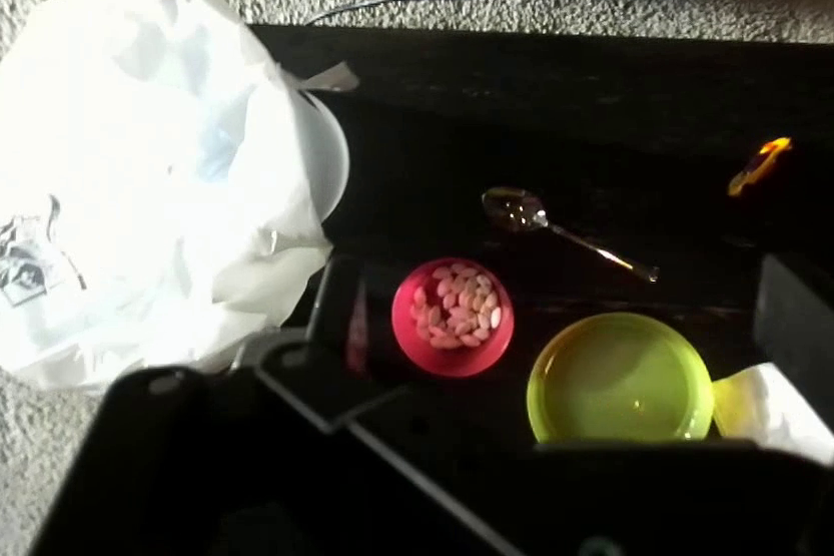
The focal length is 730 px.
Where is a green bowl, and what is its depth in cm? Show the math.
Position in the image: (618, 384)
Edges: (529, 378), (708, 376)
Size in pixels = sqrt((708 - 529)**2 + (378 - 376)**2) = 179 px
Physical size ~ 18.0 cm
Depth = focal length * physical size / size in pixels = 730 * 18.0 / 179 = 73.4 cm
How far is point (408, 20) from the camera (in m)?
1.176
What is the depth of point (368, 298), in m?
0.783
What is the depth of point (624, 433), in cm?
77.6
